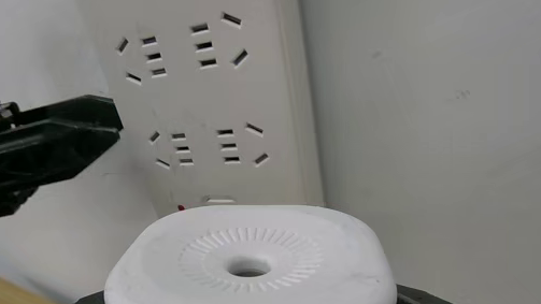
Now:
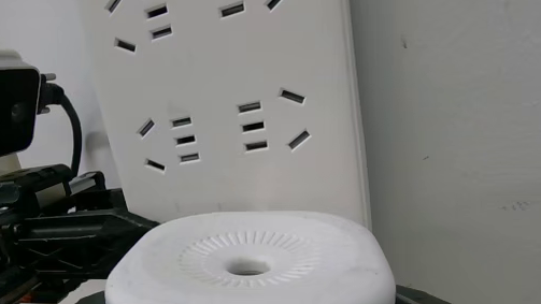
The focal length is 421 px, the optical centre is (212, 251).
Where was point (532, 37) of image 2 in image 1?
out of view
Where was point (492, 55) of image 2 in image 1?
out of view
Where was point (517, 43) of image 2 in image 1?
out of view
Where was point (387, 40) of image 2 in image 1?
out of view
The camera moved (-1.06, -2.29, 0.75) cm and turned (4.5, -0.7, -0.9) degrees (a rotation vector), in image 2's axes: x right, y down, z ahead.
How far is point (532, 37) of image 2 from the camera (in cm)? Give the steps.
Match in image 1: out of view, so can't triangulate
Depth ≈ 12.6 cm
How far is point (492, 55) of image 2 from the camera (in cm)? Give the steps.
Match in image 1: out of view, so can't triangulate
Depth ≈ 13.4 cm
